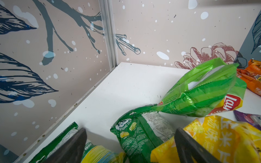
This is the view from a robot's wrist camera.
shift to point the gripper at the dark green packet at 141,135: right: 0.8 inches; down: 2.6 inches
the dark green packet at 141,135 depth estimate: 6.2 inches
